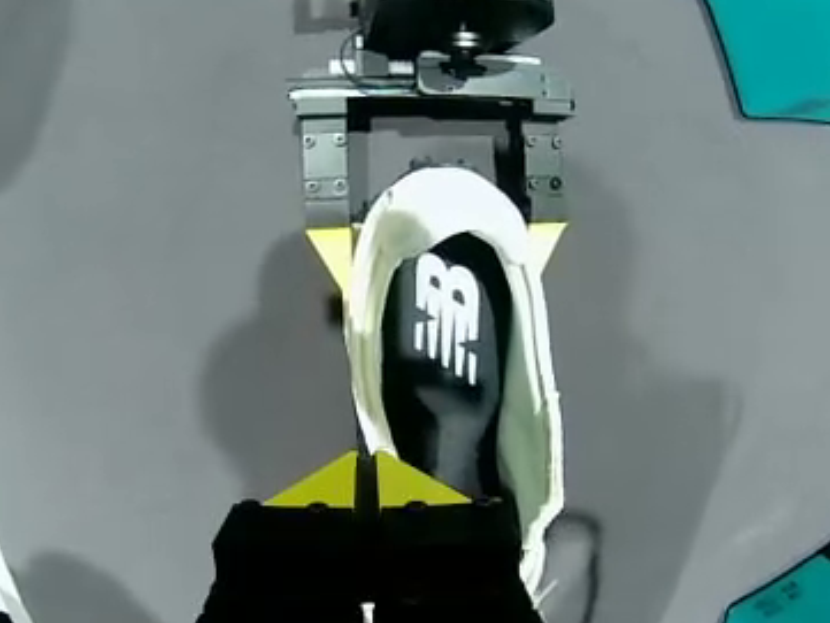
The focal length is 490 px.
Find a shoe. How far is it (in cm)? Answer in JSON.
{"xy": [456, 394], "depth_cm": 22.0}
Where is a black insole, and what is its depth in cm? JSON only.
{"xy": [444, 322], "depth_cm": 21.9}
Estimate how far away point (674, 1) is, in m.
0.258
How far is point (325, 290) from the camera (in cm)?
26.6
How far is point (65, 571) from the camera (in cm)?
27.5
